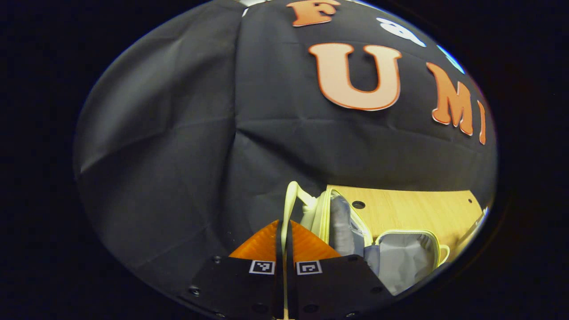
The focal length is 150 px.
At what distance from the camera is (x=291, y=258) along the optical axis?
7.6cm

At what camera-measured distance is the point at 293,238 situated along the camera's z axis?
102mm

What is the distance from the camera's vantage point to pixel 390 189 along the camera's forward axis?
0.488m

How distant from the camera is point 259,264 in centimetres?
6.2

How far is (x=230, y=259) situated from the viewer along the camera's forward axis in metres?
0.064

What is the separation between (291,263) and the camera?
0.228ft

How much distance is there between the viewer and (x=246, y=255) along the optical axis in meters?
0.076

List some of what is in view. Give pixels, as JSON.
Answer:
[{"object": "lid", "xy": [406, 256]}]

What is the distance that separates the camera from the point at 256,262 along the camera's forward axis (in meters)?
0.065
